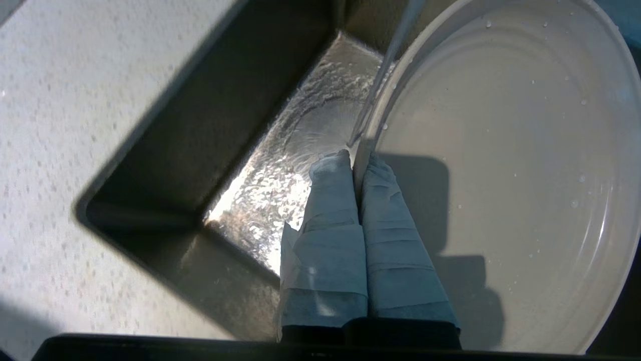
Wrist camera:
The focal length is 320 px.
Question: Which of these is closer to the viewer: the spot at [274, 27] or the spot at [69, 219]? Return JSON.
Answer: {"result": "spot at [69, 219]"}

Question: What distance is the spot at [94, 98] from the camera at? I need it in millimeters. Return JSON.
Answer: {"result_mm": 270}

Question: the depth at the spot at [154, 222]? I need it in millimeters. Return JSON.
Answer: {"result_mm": 365}

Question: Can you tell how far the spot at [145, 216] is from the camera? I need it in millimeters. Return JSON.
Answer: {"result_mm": 347}

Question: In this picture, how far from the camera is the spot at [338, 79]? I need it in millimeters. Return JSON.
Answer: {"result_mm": 520}

